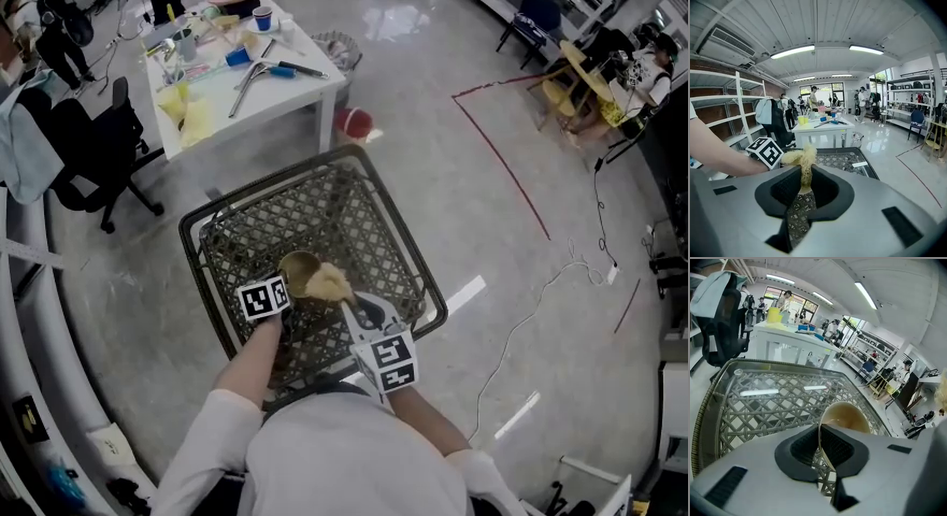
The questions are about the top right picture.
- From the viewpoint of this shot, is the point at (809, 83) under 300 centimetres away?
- no
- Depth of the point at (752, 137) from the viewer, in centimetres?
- 182.3 centimetres
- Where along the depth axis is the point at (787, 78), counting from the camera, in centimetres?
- 369.0 centimetres
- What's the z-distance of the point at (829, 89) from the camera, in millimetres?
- 4579 millimetres
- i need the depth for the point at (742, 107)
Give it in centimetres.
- 107.3 centimetres
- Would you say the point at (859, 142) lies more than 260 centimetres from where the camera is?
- no
